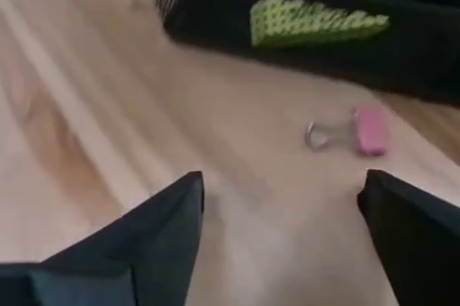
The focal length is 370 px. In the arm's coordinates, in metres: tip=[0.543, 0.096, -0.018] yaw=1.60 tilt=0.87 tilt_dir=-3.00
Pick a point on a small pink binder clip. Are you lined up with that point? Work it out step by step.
Small pink binder clip: pixel (365, 134)
Going straight down, the gripper lands at: (291, 197)
Offset right in the picture ≈ 0.026 m
Offset up in the picture ≈ 0.019 m
Picture right, in the arm's axes = (cos(yaw), sin(yaw)) = (cos(1.60), sin(1.60)) = (-0.029, 1.000)
Picture up, in the arm's axes = (-sin(yaw), cos(yaw)) = (-1.000, -0.029)
Move = offset right * picture right + offset up * picture up = 0.026 * (-0.029, 1.000) + 0.019 * (-1.000, -0.029) = (-0.020, 0.025) m
Target = tip + move = (0.543, 0.096) + (-0.020, 0.025) = (0.523, 0.121) m
Length of the move = sqrt((-0.020)^2 + 0.025^2) = 0.032 m
Lined up (within 0.02 m)? 0.032 >= 0.02, so no
